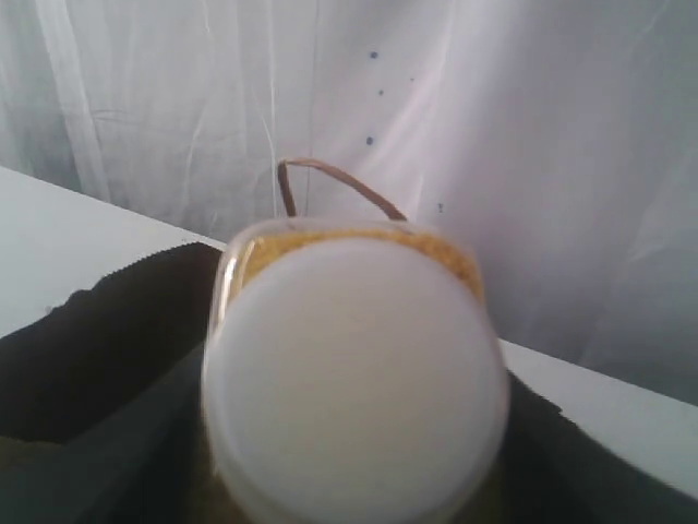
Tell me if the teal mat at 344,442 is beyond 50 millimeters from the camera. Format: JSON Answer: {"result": null}
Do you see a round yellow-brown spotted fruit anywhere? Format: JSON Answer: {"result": false}
